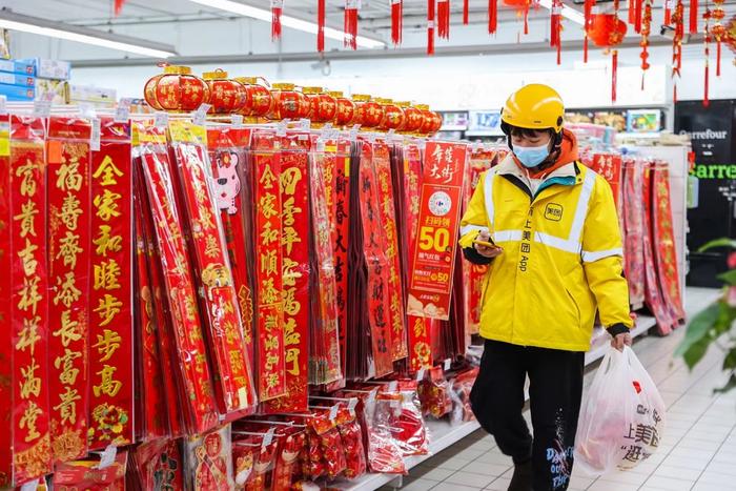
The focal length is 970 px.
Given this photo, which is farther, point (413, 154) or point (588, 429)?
point (413, 154)

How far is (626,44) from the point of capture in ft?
47.2

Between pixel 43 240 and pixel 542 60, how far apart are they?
1658 centimetres

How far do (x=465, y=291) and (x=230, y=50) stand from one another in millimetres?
15673

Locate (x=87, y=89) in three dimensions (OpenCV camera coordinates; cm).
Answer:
(-237, -132, 820)

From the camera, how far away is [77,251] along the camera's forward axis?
8.88ft

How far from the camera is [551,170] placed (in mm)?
3635

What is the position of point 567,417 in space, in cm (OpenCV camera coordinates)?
(75, 65, 365)

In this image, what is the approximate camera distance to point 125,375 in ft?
9.50

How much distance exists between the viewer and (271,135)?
357cm

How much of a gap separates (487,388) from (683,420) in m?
2.81

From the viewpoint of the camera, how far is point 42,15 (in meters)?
18.2

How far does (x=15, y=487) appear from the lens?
2.55 meters

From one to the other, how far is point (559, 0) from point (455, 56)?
39.8ft

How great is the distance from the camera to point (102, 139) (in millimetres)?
2809

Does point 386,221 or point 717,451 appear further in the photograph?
point 717,451

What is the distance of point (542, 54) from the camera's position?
18.3 m

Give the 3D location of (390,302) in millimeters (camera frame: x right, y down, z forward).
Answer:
(101, 255, 4344)

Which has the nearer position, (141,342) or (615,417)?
(141,342)

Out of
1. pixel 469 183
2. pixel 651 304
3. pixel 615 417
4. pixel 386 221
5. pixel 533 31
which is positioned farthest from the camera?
pixel 533 31

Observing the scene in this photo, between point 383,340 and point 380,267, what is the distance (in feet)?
1.06

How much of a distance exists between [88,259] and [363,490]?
182 centimetres

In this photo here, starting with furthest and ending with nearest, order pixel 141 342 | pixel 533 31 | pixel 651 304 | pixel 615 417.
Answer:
pixel 533 31 > pixel 651 304 > pixel 615 417 > pixel 141 342
